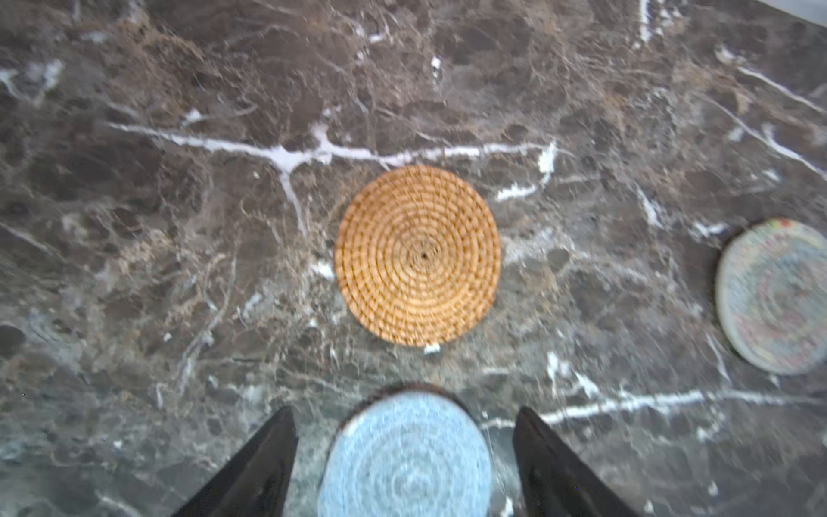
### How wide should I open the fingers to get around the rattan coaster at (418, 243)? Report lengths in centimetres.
10.5 centimetres.

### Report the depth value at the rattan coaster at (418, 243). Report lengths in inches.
7.2 inches.

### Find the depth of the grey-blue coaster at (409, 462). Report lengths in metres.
0.179 metres.

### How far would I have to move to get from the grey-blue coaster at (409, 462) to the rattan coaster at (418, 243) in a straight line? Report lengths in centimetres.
12.7 centimetres.

